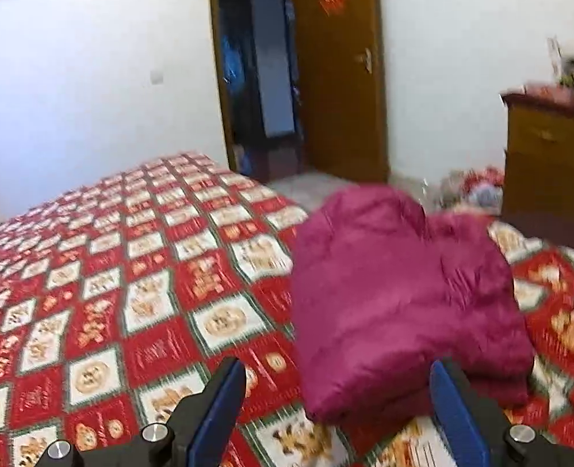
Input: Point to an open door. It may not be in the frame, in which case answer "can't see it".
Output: (341, 51)
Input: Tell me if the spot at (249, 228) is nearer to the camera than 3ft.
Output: Yes.
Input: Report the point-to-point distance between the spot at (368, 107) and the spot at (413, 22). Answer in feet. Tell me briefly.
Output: The spot at (413, 22) lies at a distance from the spot at (368, 107) of about 2.1ft.
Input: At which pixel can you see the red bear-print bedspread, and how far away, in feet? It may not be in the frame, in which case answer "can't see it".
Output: (102, 333), 1.3ft
